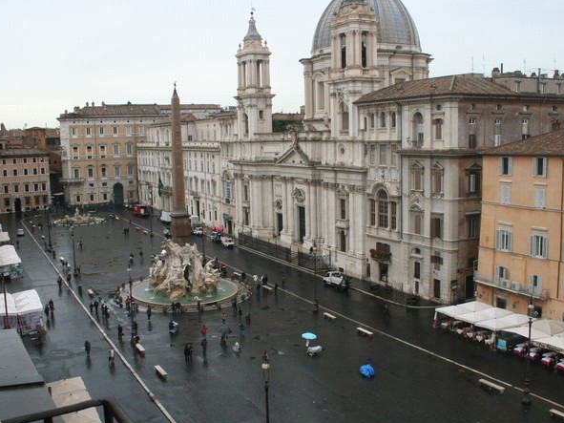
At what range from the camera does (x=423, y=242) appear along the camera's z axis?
4410cm

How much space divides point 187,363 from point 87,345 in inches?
213

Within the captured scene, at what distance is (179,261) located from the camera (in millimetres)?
46791

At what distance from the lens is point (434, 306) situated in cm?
4250

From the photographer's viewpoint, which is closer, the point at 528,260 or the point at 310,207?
the point at 528,260

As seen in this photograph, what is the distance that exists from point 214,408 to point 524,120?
95.8 ft

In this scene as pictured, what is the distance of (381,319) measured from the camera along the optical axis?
40143 millimetres

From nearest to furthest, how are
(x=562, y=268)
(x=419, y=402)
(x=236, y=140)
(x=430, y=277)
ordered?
1. (x=419, y=402)
2. (x=562, y=268)
3. (x=430, y=277)
4. (x=236, y=140)

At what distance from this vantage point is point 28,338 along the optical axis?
122 feet

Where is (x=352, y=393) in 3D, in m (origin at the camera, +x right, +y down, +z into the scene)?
(3.07, 7.93, 28.67)

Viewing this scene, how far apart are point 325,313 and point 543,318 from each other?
1272 centimetres

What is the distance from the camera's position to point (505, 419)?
25.6 metres

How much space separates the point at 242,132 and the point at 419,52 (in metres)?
19.7

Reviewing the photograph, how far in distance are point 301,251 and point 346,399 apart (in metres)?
32.3

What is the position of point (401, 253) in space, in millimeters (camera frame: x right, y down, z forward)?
(8400, 2955, 46459)

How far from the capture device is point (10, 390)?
5.94m

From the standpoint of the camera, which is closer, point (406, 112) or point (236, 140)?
point (406, 112)

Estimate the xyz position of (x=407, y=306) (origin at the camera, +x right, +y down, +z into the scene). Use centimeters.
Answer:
(811, 619, 4276)

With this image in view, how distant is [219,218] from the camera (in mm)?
78882

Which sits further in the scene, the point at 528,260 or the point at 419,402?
the point at 528,260

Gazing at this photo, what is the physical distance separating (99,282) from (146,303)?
858cm

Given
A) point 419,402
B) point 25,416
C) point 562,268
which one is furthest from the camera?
point 562,268

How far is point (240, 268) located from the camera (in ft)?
184
